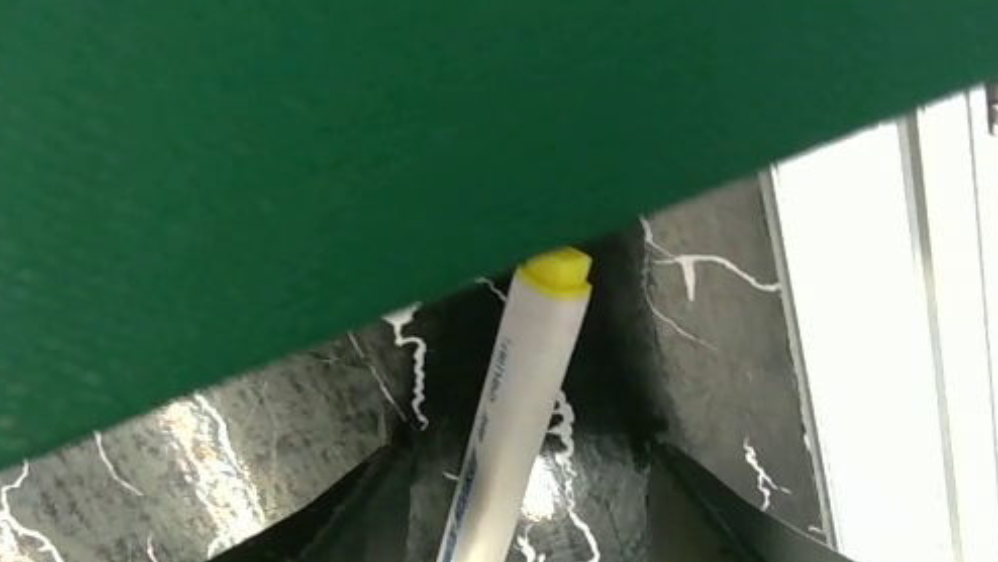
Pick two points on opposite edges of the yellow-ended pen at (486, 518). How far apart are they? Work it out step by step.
True size ≈ 1.3 cm
Endpoints: (449, 507), (515, 527)
Size in the image = √((515 - 449)² + (527 - 507)²) = 69 px
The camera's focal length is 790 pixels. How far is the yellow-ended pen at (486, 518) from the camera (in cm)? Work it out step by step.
Distance from the camera = focal length × true size / size in the image = 790 × 1.3 / 69 = 14.9 cm
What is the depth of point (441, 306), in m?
0.140
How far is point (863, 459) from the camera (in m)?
0.160
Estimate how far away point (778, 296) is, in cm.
14.3
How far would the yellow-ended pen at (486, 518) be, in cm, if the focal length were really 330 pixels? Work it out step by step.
Distance from the camera = focal length × true size / size in the image = 330 × 1.3 / 69 = 6.2 cm
